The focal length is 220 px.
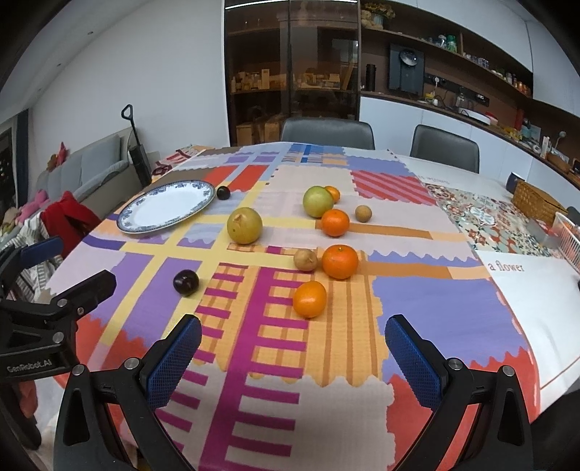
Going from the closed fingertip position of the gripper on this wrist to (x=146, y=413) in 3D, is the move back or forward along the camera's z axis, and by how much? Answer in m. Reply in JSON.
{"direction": "back", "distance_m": 0.089}

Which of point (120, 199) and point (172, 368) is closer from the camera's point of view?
point (172, 368)

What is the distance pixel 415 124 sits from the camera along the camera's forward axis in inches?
40.46

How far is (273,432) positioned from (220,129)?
194.1 centimetres

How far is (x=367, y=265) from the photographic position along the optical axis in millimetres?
268

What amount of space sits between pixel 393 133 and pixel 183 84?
1674mm

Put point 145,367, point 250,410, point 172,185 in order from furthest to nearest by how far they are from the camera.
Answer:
point 172,185, point 250,410, point 145,367

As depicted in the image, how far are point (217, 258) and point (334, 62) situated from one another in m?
1.507

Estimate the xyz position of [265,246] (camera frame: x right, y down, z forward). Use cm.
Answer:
(-3.8, -0.5, 29.8)

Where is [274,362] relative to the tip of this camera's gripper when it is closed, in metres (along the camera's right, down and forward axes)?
(-0.018, 0.060, 0.046)

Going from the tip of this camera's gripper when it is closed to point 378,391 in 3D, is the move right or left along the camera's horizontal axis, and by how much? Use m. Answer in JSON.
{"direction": "right", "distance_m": 0.069}

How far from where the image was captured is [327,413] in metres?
0.137

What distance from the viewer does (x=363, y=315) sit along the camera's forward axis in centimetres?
21.1

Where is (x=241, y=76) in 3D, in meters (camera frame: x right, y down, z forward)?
(-0.352, -1.178, 1.158)

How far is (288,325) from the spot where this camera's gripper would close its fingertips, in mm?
84

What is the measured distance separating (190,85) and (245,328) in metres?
2.001

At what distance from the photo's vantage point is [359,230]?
32.8 centimetres

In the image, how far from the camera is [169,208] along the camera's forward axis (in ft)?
1.280

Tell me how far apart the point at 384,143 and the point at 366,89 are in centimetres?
44.6

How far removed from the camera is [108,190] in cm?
142.5

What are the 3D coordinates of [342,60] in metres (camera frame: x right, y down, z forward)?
(0.306, -1.183, 0.999)

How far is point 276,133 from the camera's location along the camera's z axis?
138.6 cm

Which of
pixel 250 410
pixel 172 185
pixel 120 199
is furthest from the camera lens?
pixel 120 199

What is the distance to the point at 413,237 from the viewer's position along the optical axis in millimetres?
314

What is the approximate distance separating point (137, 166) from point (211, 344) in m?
2.139

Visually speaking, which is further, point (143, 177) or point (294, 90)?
point (143, 177)
